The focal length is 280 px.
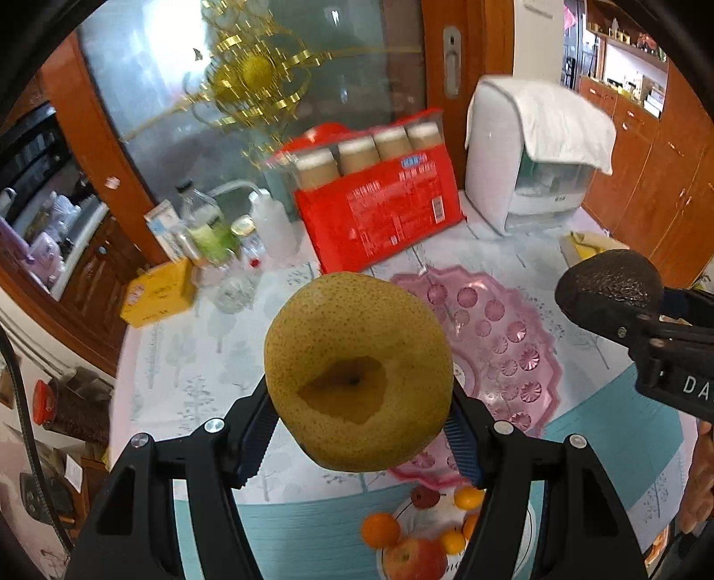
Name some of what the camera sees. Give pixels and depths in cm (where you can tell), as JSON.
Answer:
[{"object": "apple", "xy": [415, 558]}, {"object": "yellow pear", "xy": [357, 370], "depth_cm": 7.4}]

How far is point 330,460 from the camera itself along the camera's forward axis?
2.98 inches

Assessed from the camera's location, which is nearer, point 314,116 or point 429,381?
point 429,381

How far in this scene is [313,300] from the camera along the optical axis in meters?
0.077

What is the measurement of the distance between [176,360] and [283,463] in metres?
0.267

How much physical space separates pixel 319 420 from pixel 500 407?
0.302 metres

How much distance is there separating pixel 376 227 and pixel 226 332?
29.8 cm

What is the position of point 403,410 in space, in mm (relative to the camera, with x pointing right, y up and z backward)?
(14, -31, -72)

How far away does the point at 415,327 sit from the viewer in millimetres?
77

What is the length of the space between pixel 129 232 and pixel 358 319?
2.300 feet

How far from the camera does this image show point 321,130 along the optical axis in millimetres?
357

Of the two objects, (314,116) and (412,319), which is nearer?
(412,319)

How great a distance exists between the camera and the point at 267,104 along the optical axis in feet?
1.225

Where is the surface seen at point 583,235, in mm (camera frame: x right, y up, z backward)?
(406, 120, -352)

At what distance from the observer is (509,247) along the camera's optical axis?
17.83 inches

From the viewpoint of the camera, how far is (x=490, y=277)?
340 mm

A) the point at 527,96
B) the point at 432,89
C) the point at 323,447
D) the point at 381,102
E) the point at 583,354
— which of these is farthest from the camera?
the point at 381,102

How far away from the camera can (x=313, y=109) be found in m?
0.406
